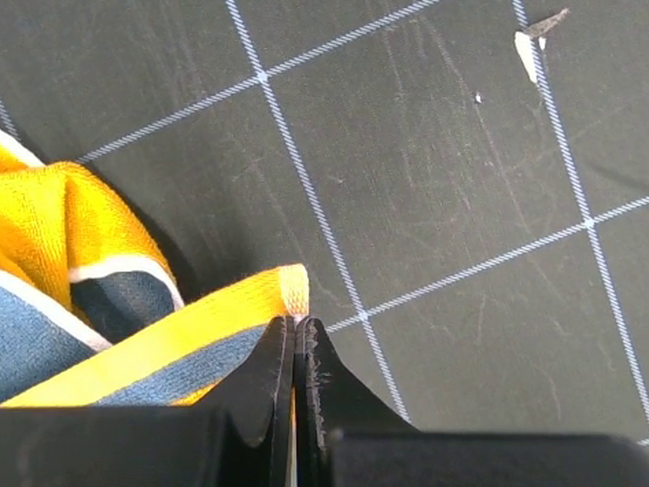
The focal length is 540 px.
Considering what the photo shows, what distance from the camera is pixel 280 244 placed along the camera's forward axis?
0.754 ft

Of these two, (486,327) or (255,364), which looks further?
(486,327)

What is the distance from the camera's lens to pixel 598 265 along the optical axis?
0.235 m

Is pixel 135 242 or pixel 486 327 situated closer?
pixel 135 242

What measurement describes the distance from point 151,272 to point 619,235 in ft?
0.643

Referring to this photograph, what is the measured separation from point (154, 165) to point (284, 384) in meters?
0.156

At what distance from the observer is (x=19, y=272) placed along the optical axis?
0.194 meters

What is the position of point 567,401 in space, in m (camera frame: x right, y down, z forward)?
(0.110, 0.072, 0.244)

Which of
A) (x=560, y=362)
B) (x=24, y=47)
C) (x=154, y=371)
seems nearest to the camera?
(x=154, y=371)

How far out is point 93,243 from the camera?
20.9 cm

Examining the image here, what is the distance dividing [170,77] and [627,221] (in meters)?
0.200

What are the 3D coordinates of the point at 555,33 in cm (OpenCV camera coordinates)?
(9.2, -8.4, 22.1)

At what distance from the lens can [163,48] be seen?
0.217 meters

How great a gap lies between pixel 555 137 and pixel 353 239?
0.305ft

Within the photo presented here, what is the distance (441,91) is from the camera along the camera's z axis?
0.223m

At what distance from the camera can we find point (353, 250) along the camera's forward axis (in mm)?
231

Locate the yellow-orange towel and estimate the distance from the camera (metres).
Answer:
(17, 273), 0.192 metres

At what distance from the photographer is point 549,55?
222 mm
